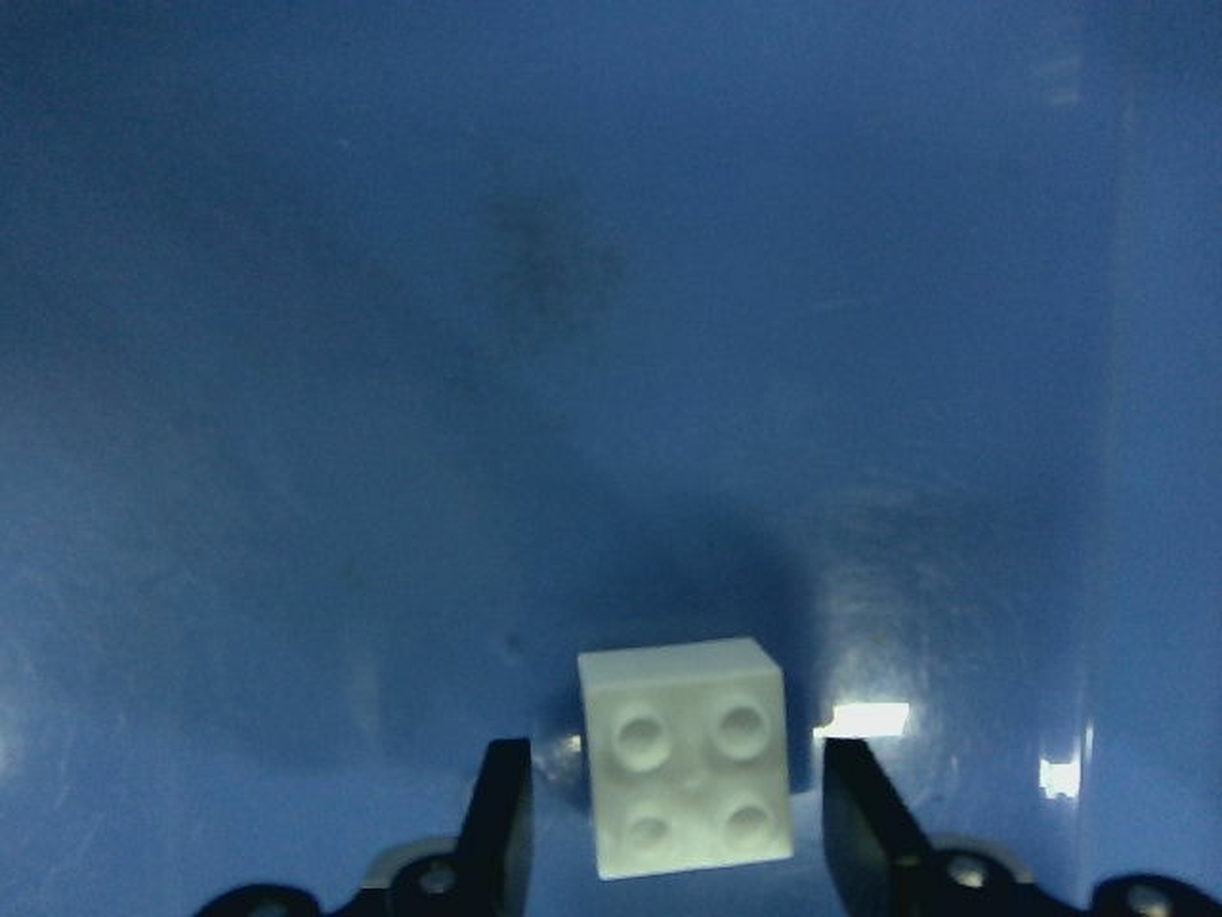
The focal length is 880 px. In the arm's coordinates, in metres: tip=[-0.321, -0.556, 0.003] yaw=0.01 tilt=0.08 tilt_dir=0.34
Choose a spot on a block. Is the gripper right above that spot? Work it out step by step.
Block: at (684, 721)
Where the gripper would land: (684, 779)
Gap right in the image ~ -0.002 m
Gap up in the image ~ 0.016 m
Image right, in the arm's axes = (cos(yaw), sin(yaw)) = (cos(0.01), sin(0.01)) = (1.000, 0.010)
Image up, in the arm's axes = (-sin(yaw), cos(yaw)) = (-0.010, 1.000)
Move = gap right * image right + gap up * image up = -0.002 * (1.000, 0.010) + 0.016 * (-0.010, 1.000) = (-0.002, 0.016) m
Goal = tip + move = (-0.321, -0.556) + (-0.002, 0.016) = (-0.323, -0.540) m
Length of the move = sqrt((-0.002)**2 + 0.016**2) = 0.016 m
Lined up (within 0.02 m)? 0.016 < 0.02, so yes
